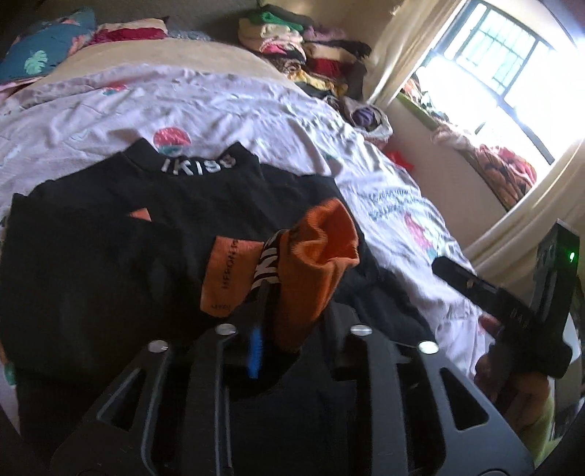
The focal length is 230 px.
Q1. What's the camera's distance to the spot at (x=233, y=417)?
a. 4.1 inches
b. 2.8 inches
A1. a

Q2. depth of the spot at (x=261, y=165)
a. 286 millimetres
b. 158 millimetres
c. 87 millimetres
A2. a

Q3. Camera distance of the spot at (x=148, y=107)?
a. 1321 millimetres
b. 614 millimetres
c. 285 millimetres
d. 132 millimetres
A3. c

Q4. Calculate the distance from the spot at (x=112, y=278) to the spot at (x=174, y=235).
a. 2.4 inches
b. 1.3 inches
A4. a

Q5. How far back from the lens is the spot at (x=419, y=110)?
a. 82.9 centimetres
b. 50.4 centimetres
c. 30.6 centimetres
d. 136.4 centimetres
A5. d

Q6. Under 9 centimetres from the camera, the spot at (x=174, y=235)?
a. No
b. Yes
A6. a

